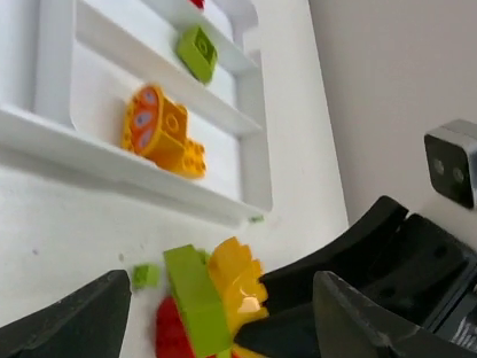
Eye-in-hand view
1. Must the tray at 47,38 go left or right to be in the horizontal centre of the picture?
A) right
B) left
A
2. Should the gripper translate right or left in the image frame to decrease separation from the green lego at 194,47?
A) left
B) right
A
3. Looking at the green lego at 194,47, would the tray at 47,38 have to come closer to the camera or go farther from it to end up there?
A) closer
B) farther
B
